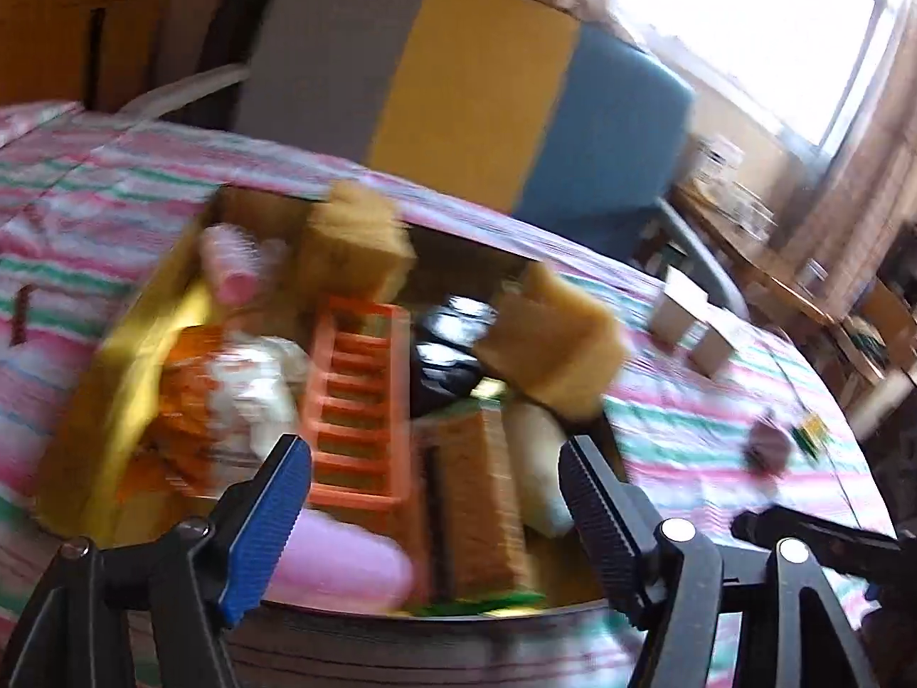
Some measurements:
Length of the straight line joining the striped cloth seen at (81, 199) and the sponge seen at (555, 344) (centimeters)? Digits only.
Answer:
43.0
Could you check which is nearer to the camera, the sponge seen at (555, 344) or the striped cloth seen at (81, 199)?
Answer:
sponge
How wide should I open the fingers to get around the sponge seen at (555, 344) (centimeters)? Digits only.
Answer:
8.2
